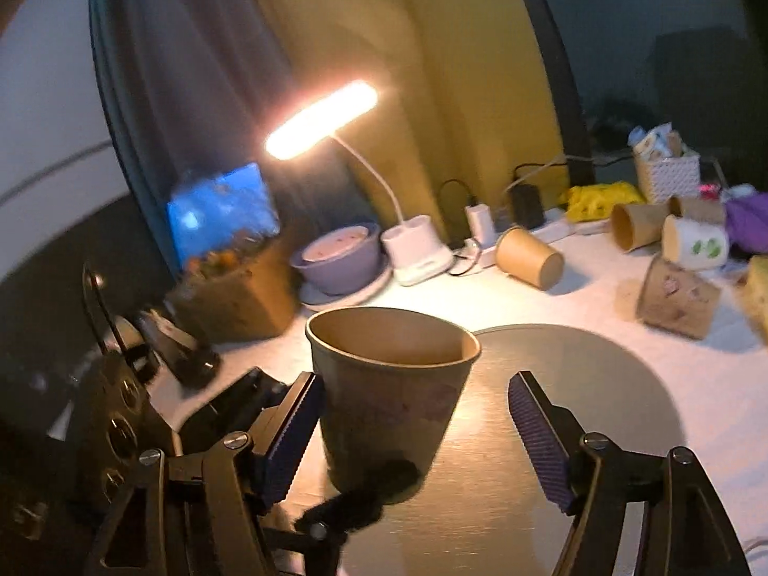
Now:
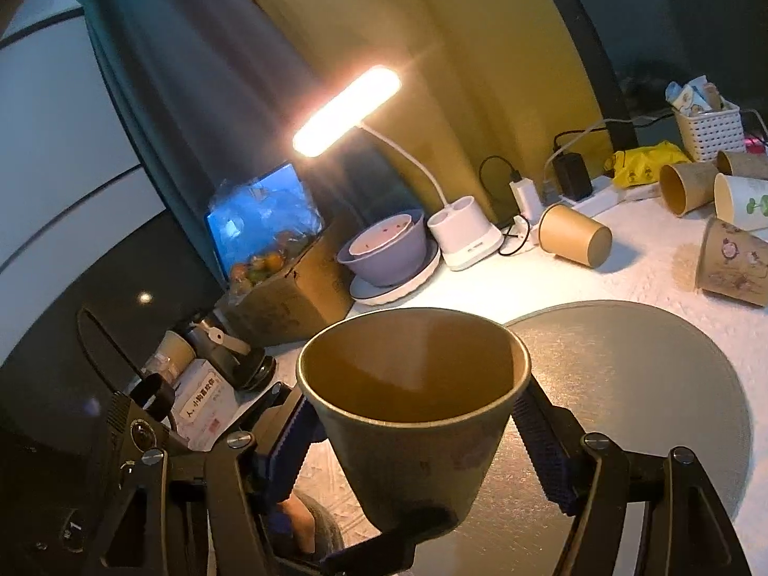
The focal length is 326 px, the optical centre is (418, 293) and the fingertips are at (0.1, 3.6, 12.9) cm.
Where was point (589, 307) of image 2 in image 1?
[531, 329]
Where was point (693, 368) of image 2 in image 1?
[630, 389]
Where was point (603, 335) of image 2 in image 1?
[544, 355]
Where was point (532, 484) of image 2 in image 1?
[473, 489]
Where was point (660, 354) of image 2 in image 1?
[598, 375]
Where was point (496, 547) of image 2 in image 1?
[439, 546]
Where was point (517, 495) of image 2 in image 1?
[458, 498]
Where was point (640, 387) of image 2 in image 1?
[577, 404]
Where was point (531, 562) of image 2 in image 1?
[477, 560]
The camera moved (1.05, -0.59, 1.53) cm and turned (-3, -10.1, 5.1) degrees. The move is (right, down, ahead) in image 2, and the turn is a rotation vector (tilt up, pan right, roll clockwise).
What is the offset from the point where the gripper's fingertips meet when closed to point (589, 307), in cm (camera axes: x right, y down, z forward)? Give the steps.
In image 1: (531, 329)
Lens distortion: too large to triangulate
Depth ~ 31.2 cm
Right of the camera ~ 18.2 cm
Down from the camera ~ 1.4 cm
From the fingertips = (right, down, depth) - fingertips = (18.2, 1.4, 31.2) - (0.1, 3.6, 12.9) = (18.1, -2.2, 18.3) cm
Between the fingers? no
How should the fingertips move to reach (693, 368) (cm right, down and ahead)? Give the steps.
In image 1: (630, 389)
Lens distortion: too large to triangulate
Depth ~ 18.8 cm
Right of the camera ~ 22.3 cm
Down from the camera ~ 6.0 cm
From the fingertips = (right, down, depth) - fingertips = (22.3, 6.0, 18.8) - (0.1, 3.6, 12.9) = (22.2, 2.4, 5.9) cm
Between the fingers? no
